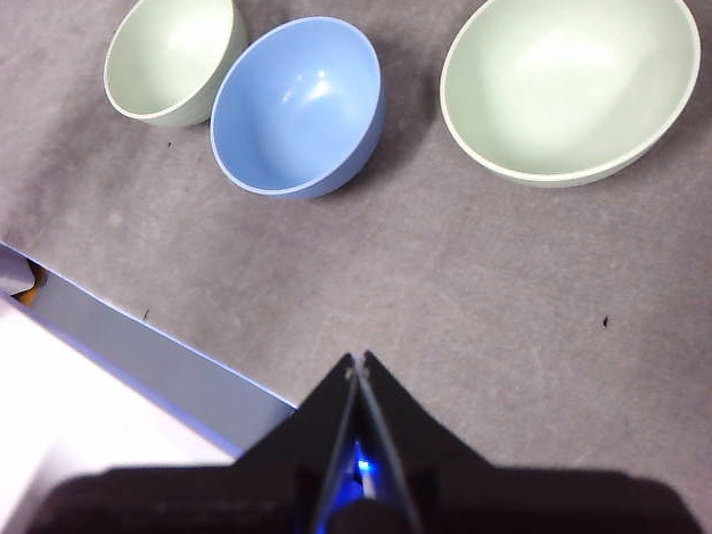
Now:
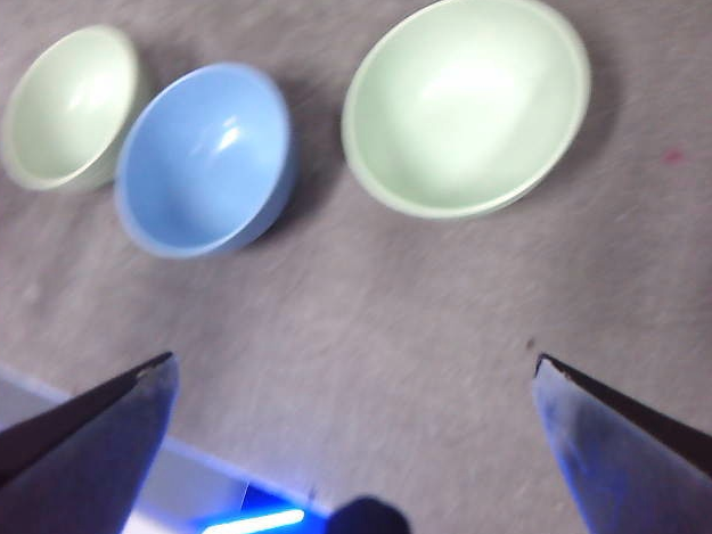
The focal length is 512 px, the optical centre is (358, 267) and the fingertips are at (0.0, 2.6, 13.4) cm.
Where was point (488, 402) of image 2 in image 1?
[554, 373]
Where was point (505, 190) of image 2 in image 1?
[598, 163]
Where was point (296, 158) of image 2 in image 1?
[383, 115]
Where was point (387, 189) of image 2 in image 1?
[474, 152]
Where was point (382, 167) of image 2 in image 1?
[470, 130]
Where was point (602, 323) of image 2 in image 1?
[684, 309]
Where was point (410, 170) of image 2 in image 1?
[499, 136]
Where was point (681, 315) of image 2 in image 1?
out of view
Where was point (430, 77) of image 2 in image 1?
[528, 46]
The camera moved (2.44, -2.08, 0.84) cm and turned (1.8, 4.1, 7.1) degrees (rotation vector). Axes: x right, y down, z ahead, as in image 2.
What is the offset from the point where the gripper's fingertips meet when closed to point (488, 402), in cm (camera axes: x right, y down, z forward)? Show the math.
Match in image 1: (554, 373)
Lens distortion: small
Corrected for the turn = (554, 373) rotated by (-1.8, -4.1, -7.1) degrees = (526, 365)
Parallax in x = 526 - 488 = 38 px
Pixels from centre = 526 - 358 = 168 px
Depth = (focal length * move right - pixels from centre * move ahead) / parallax = (512 * 2.44 - 168 * 0.84) / 38 = (1249.28 - 141.12) / 38 = 1108.16 / 38 = 29.2 cm
Right of the camera = (x - centre x) * depth / focal length = (488 - 358) * 29.2 / 512 = 7.4 cm
Down from the camera = (y - centre y) * depth / focal length = (402 - 267) * 29.2 / 512 = 7.7 cm
From the fingertips = (right, down, depth) - fingertips = (7.4, 7.7, 29.2) - (0.0, 2.6, 13.4) = (7.4, 5.1, 15.8) cm
Between the fingers? no
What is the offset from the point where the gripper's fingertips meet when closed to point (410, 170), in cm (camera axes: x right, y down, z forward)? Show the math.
Match in image 1: (499, 136)
Lens distortion: small
Corrected for the turn = (499, 136) rotated by (-1.8, -4.1, -7.1) degrees = (444, 141)
Parallax in x = 444 - 410 = 34 px
Pixels from centre = 444 - 358 = 86 px
Depth = (focal length * move right - pixels from centre * move ahead) / parallax = (512 * 2.44 - 86 * 0.84) / 34 = (1249.28 - 72.24) / 34 = 1177.04 / 34 = 34.6 cm
Right of the camera = (x - centre x) * depth / focal length = (410 - 358) * 34.6 / 512 = 3.5 cm
Down from the camera = (y - centre y) * depth / focal length = (170 - 267) * 34.6 / 512 = -6.6 cm
From the fingertips = (right, down, depth) - fingertips = (3.5, -6.6, 34.6) - (0.0, 2.6, 13.4) = (3.5, -9.2, 21.2) cm
Between the fingers? no
